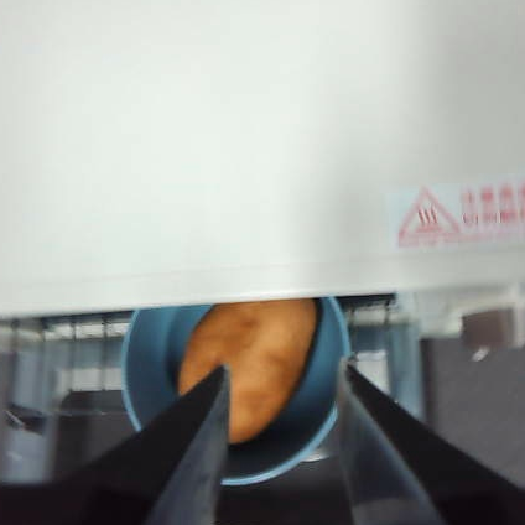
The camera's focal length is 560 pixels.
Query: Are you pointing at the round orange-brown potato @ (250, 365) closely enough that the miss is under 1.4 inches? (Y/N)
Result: N.
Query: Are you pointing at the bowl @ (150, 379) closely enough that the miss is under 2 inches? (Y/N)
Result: N.
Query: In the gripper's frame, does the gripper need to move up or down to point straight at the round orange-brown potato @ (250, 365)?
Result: Down.
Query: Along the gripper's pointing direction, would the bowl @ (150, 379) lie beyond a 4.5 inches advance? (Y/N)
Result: Y.
